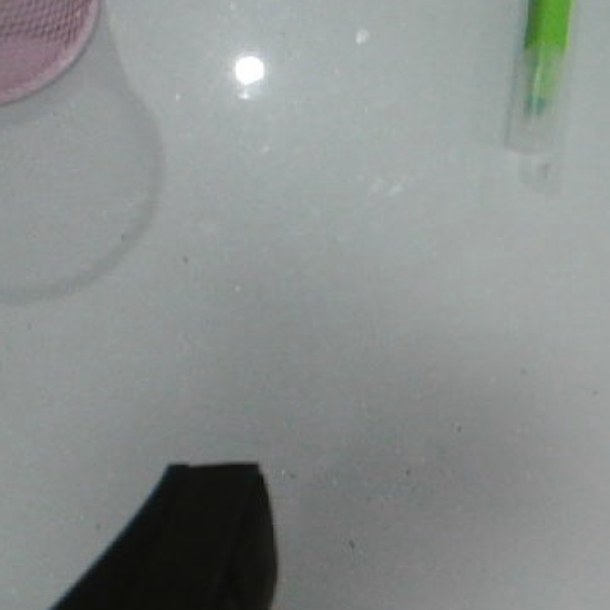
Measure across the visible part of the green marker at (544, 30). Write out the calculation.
True size ≈ 1.6 cm
Opposite edges: (526, 28), (568, 34)
Apparent size = √((568 − 526)² + (34 − 28)²) = 42 px
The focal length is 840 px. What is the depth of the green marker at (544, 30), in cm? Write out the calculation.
Depth = focal length × true size / apparent size = 840 × 1.6 / 42 = 32.0 cm
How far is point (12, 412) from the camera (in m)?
0.28
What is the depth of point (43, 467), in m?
0.28
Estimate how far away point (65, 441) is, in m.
0.28
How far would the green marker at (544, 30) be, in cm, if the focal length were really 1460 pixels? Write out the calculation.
Depth = focal length × true size / apparent size = 1460 × 1.6 / 42 = 55.6 cm
